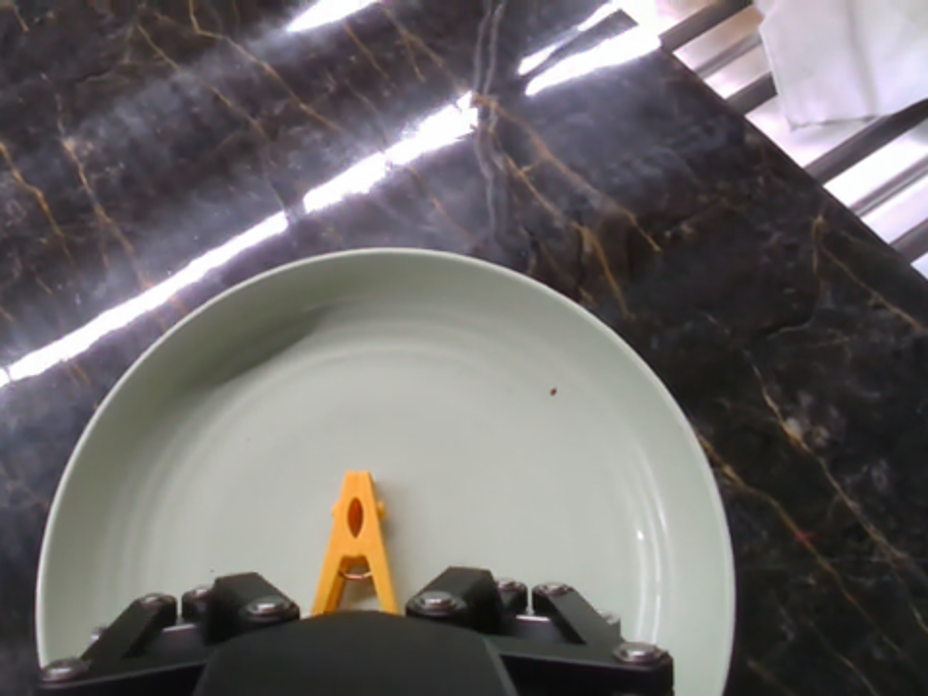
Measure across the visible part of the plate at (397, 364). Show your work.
True span ≈ 19.0 cm
Opposite edges: (75, 448), (712, 480)
Span in the image = √((712 − 75)² + (480 − 448)²) = 638 px
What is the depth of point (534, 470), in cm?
27.7
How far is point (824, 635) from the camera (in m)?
0.251
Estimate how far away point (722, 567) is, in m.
0.235
